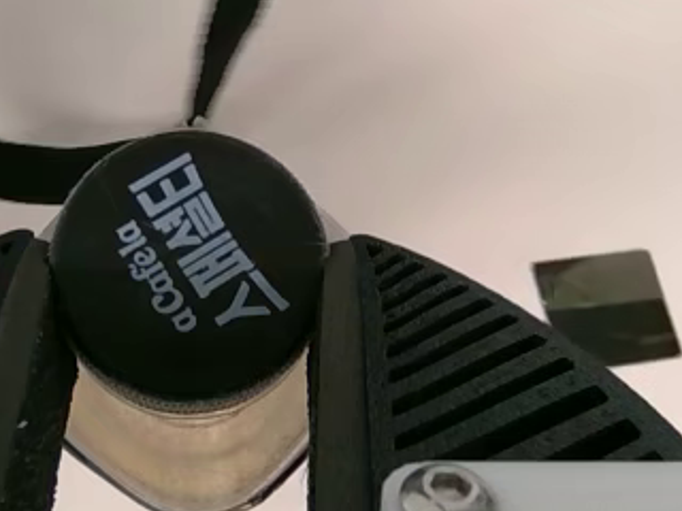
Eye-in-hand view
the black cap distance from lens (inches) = 4.6
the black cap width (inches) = 1.5
